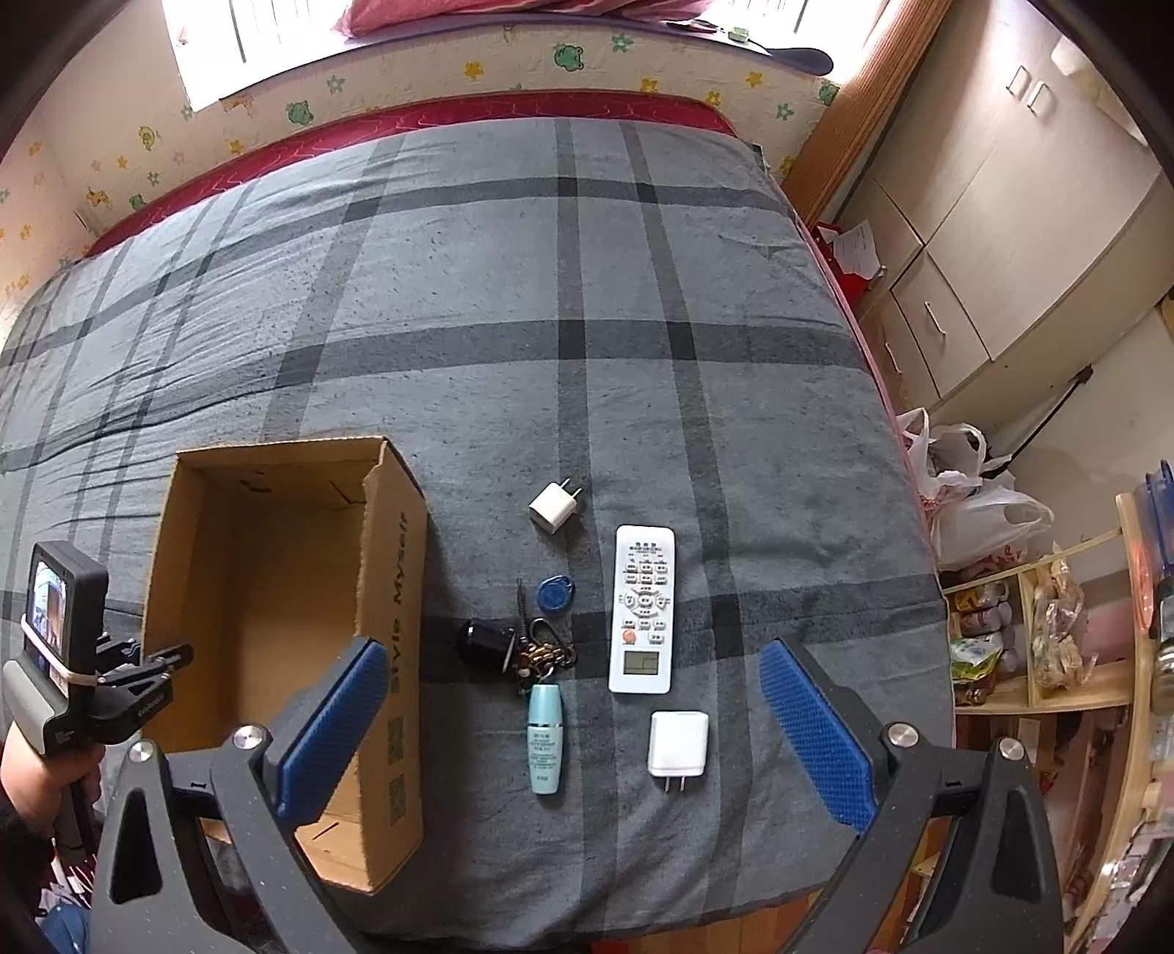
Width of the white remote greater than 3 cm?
yes
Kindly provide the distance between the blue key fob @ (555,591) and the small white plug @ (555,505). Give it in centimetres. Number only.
7
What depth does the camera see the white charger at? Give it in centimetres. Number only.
31
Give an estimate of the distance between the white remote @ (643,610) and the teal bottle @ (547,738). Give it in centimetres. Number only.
12
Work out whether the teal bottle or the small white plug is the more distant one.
small white plug
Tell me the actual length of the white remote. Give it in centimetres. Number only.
14
